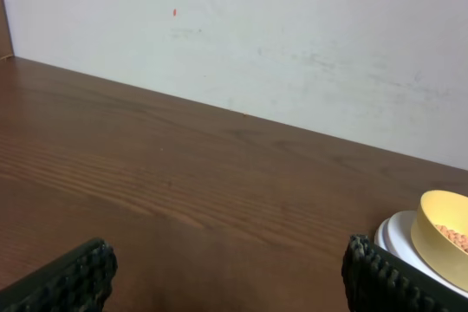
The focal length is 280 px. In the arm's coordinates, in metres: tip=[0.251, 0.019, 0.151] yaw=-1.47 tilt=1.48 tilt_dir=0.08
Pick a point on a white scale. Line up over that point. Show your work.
White scale: pixel (392, 238)
Spot straight below the gripper: below the image
Gap right in the image ≈ 0.211 m
Gap up in the image ≈ 0.157 m
Image right, in the arm's axes = (cos(yaw), sin(yaw)) = (cos(-1.47), sin(-1.47)) = (0.101, -0.995)
Image up, in the arm's axes = (-sin(yaw), cos(yaw)) = (0.995, 0.101)
Move = gap right · image right + gap up · image up = 0.211 · (0.101, -0.995) + 0.157 · (0.995, 0.101) = (0.178, -0.194) m
New position = tip + move = (0.251, 0.019) + (0.178, -0.194) = (0.429, -0.175) m
Distance to move = √(0.178² + (-0.194)²) = 0.263 m
Lined up to begin with (within 0.02 m)? 0.263 ≥ 0.02, so no
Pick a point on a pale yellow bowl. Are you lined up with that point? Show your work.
Pale yellow bowl: pixel (448, 209)
Spot straight below the gripper: below the image
Gap right in the image ≈ 0.287 m
Gap up in the image ≈ 0.190 m
Image right, in the arm's axes = (cos(yaw), sin(yaw)) = (cos(-1.47), sin(-1.47)) = (0.101, -0.995)
Image up, in the arm's axes = (-sin(yaw), cos(yaw)) = (0.995, 0.101)
Move = gap right · image right + gap up · image up = 0.287 · (0.101, -0.995) + 0.190 · (0.995, 0.101) = (0.218, -0.266) m
New position = tip + move = (0.251, 0.019) + (0.218, -0.266) = (0.469, -0.247) m
Distance to move = √(0.218² + (-0.266)²) = 0.344 m
Lined up (within 0.02 m)? 0.344 ≥ 0.02, so no
